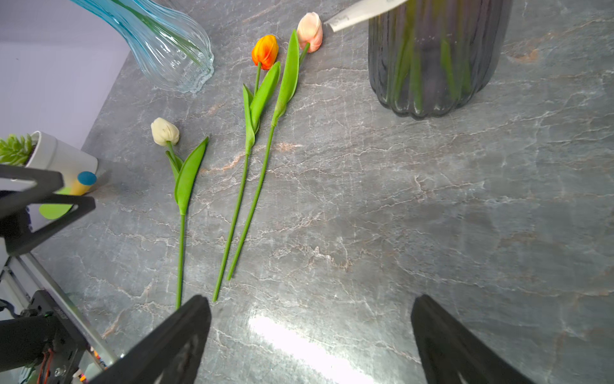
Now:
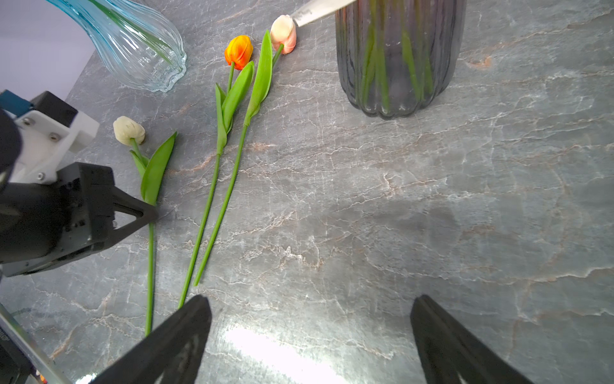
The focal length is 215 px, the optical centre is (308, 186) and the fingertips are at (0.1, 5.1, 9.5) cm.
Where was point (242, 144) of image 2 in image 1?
[270, 145]
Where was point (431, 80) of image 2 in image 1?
[469, 79]
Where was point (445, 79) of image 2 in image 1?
[485, 77]
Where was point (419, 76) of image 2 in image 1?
[456, 74]
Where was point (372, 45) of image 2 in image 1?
[406, 43]
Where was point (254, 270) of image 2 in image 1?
[283, 268]
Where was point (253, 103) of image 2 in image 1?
[280, 104]
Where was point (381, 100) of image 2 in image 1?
[414, 99]
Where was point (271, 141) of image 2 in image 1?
[298, 141]
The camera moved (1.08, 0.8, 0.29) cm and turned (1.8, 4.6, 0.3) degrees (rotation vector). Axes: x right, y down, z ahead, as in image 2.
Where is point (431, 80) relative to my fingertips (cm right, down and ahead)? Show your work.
Match in image 1: (469, 79)
Lens distortion: small
Corrected for the turn = (469, 79) rotated by (-1.8, -4.6, -0.3) degrees = (441, 92)
Parallax in y = 92 − 80 = 12 px
Pixels from centre = 92 − 186 = -94 px
Depth = (focal length × move down − pixels from centre × move ahead) / parallax = (215 × 0.8 − (-94) × 0.29) / 12 = (172 − (-27.26)) / 12 = 199.26 / 12 = 16.6 cm
Right of the camera ≈ 9.5 cm
Down from the camera ≈ -7.6 cm
Offset = (right, down, depth) − fingertips = (9.5, -7.6, 16.6) − (0.1, 5.1, 9.5) = (9.4, -12.7, 7.1) cm
Between the fingers? no
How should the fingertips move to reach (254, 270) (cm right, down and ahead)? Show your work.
Match in image 1: (283, 268)
Lens distortion: small
Corrected for the turn = (283, 268) rotated by (-1.8, -4.6, -0.3) degrees = (265, 277)
Parallax in x = 265 − 254 = 11 px
Pixels from centre = 265 − 308 = -43 px
Depth = (focal length × move right − pixels from centre × move ahead) / parallax = (215 × 1.08 − (-43) × 0.29) / 11 = (232.2 − (-12.47)) / 11 = 244.67 / 11 = 22.2 cm
Right of the camera ≈ -5.6 cm
Down from the camera ≈ 8.1 cm
Offset = (right, down, depth) − fingertips = (-5.6, 8.1, 22.2) − (0.1, 5.1, 9.5) = (-5.7, 3.0, 12.7) cm
Between the fingers? no
